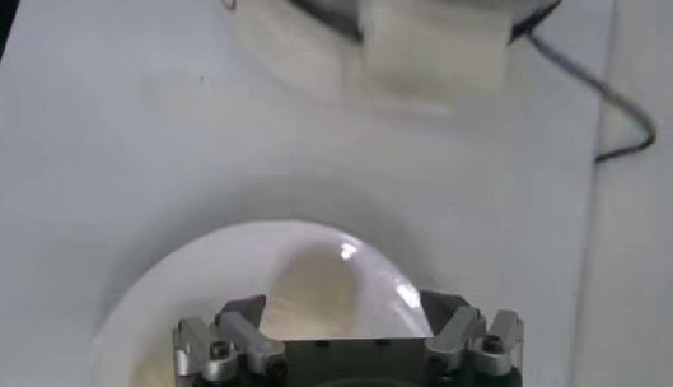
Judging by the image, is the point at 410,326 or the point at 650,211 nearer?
the point at 410,326

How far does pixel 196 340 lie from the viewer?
0.517 feet

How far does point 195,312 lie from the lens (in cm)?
35.7

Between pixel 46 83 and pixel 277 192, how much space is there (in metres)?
0.22

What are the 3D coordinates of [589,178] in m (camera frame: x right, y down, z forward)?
(0.291, -0.017, 0.481)

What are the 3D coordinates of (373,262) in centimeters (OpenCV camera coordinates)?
(3.4, 6.3, 38.2)

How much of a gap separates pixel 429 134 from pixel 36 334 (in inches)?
15.75

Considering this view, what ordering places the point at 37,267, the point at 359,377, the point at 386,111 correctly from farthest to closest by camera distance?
the point at 386,111 → the point at 37,267 → the point at 359,377

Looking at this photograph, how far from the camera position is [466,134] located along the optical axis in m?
0.45

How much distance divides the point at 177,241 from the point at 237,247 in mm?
56

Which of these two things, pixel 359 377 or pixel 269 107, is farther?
pixel 269 107

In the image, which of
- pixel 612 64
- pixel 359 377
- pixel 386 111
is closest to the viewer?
pixel 359 377

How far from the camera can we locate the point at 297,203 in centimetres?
39.9

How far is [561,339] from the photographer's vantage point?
0.45 m

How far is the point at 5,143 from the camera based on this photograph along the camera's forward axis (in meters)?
0.35

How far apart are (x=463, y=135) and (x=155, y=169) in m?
0.31

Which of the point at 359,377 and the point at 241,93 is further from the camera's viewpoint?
the point at 241,93

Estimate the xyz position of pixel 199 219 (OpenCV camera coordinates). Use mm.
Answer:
(-124, 24, 376)

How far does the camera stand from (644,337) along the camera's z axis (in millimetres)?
471

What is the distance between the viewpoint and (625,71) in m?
0.52

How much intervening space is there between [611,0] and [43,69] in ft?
2.06

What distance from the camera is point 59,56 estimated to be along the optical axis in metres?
0.37

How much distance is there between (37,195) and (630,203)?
61.4 centimetres
